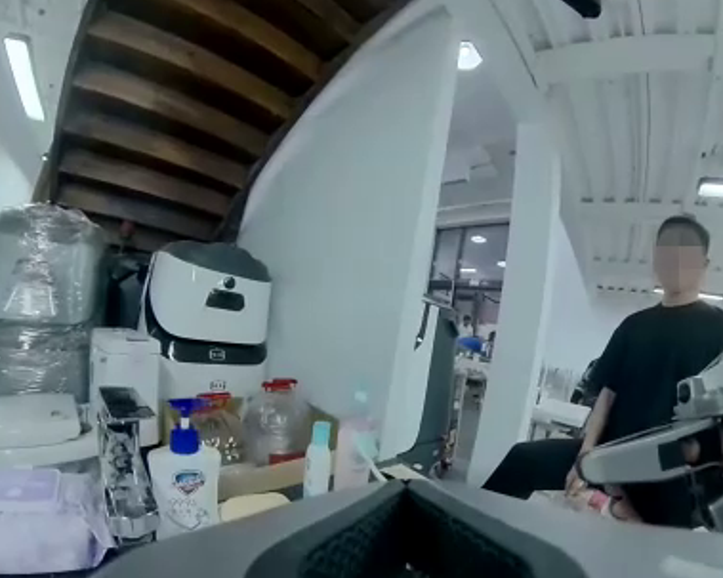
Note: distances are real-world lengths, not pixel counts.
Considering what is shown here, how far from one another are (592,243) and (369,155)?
3.91 meters

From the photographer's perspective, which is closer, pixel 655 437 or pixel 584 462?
pixel 655 437

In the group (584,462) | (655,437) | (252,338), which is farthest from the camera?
(252,338)

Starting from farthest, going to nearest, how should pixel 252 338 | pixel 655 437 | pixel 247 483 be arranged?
pixel 252 338 > pixel 247 483 > pixel 655 437

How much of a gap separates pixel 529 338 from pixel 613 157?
198.6cm

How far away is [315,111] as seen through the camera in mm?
1830

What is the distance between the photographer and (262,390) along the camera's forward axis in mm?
1059

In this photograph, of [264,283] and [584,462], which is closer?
[584,462]

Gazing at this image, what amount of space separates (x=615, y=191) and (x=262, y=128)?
3167 millimetres

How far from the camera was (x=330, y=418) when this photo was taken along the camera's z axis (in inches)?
40.45

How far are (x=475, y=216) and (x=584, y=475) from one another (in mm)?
6859

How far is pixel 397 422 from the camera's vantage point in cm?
88.9

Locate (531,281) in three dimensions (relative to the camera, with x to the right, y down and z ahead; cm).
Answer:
(90.1, -6.7, 138.9)

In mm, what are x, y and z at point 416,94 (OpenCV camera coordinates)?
(206, -836, 1133)

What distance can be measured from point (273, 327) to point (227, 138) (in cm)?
114.4

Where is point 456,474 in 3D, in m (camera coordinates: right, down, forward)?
(0.579, 1.161, 1.500)

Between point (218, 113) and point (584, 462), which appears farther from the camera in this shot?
point (218, 113)

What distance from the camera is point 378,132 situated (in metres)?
1.24

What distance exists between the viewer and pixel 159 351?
811 mm

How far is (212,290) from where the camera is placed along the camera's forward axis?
1.16 meters

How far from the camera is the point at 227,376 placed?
1158 millimetres

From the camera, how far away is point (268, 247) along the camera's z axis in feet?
5.88

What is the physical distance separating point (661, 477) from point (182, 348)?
1.33m
